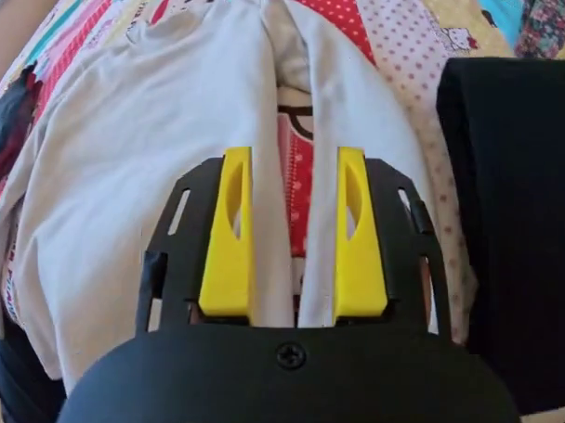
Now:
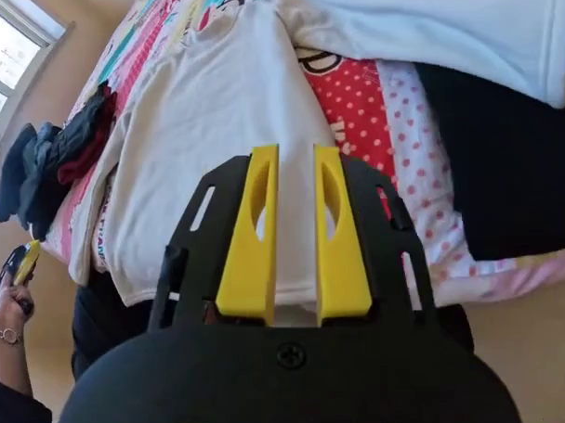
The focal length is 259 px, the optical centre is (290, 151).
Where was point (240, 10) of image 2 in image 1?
[208, 8]
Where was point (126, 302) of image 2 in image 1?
[50, 380]
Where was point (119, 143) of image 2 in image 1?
[28, 167]
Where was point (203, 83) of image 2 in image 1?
[142, 107]
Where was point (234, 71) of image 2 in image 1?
[188, 101]
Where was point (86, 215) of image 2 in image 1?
out of view
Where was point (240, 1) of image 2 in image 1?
out of view
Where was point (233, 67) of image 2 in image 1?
[188, 93]
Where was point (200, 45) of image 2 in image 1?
[148, 44]
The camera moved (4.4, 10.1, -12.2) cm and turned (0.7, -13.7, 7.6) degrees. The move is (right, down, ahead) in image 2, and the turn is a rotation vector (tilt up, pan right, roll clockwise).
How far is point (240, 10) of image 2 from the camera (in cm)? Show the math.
In image 1: (208, 8)
Lens distortion: too large to triangulate
Estimated depth ≈ 57.1 cm
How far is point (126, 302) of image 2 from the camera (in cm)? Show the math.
In image 1: (50, 380)
Lens distortion: too large to triangulate
Estimated depth ≈ 36.4 cm
